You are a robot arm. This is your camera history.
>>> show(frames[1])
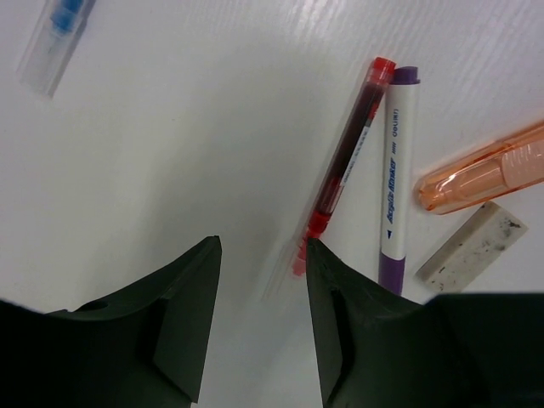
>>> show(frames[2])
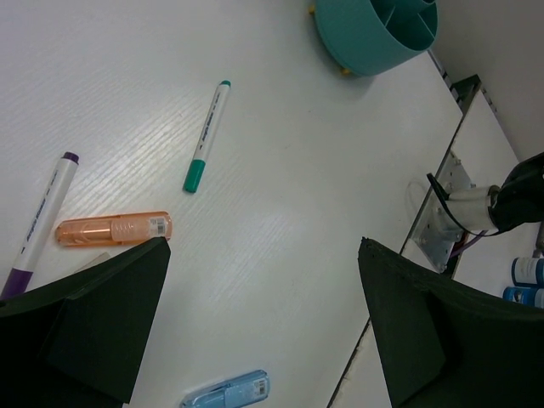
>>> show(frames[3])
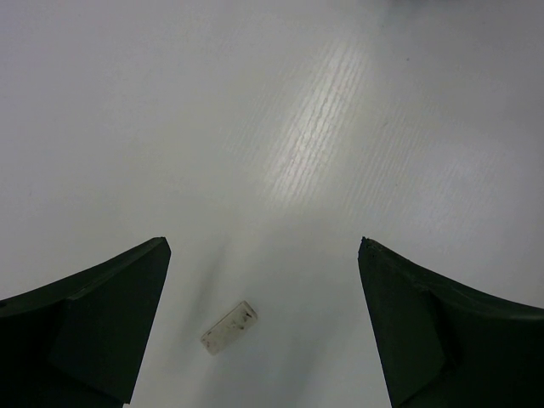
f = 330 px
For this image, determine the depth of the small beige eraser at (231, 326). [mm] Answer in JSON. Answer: {"estimate_mm": 307}
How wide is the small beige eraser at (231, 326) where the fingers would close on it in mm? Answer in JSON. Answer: {"estimate_mm": 25}
